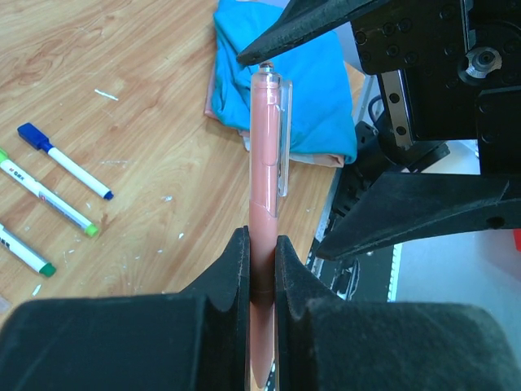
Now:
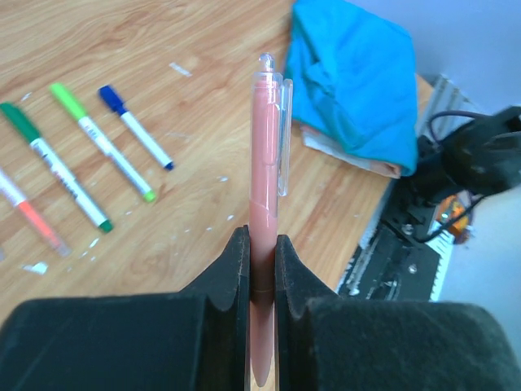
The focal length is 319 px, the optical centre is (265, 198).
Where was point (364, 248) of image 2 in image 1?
[320, 240]
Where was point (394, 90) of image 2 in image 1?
[326, 82]
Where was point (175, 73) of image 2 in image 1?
[101, 99]
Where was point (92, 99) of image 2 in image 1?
[12, 140]
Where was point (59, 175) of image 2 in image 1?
out of view
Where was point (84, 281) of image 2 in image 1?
hidden
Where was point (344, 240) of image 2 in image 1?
[300, 236]
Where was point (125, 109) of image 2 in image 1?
[52, 144]
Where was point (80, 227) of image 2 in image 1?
[19, 276]
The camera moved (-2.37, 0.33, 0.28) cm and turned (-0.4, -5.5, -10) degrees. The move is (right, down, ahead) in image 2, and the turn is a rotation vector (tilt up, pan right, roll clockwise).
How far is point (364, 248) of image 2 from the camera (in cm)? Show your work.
Match in image 1: (320, 240)
Lens distortion: small
Corrected for the turn = (320, 240) rotated by (0.4, 5.5, 10) degrees = (344, 250)
Shift in x = 344 - 364 = -20 px
Pixels from centre = 344 - 265 = 79 px
Depth = (focal length × move right - pixels from centre × move ahead) / shift = (319 × (-2.37) - 79 × 0.28) / (-20) = (-756.03 - 22.12) / (-20) = -778.15 / (-20) = 38.9 cm
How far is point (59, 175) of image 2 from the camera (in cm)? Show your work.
Match in image 1: out of view, so can't triangulate
Estimated depth ≈ 26.6 cm
